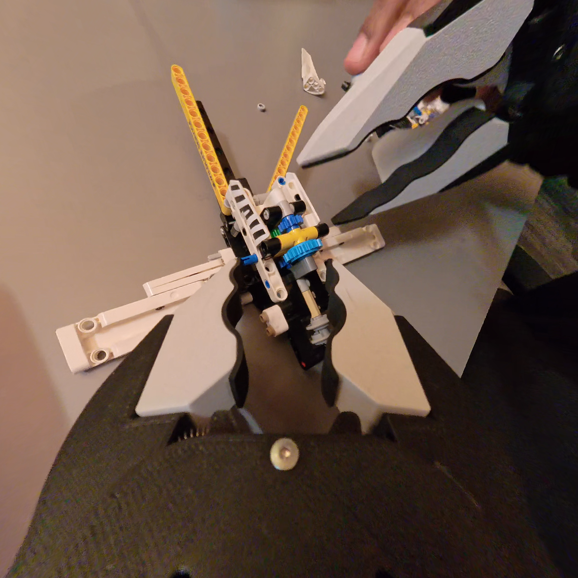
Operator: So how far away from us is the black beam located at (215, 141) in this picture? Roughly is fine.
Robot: ~7 inches.
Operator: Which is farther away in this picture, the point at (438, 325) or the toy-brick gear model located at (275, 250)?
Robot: The point at (438, 325).
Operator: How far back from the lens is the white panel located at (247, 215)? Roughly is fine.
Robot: ~5 inches.
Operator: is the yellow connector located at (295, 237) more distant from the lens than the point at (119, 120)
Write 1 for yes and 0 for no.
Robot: 0
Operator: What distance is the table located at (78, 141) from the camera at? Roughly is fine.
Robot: ~6 inches.
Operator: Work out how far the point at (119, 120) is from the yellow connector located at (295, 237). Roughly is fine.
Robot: ~7 inches.
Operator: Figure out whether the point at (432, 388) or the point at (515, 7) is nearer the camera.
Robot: The point at (432, 388).
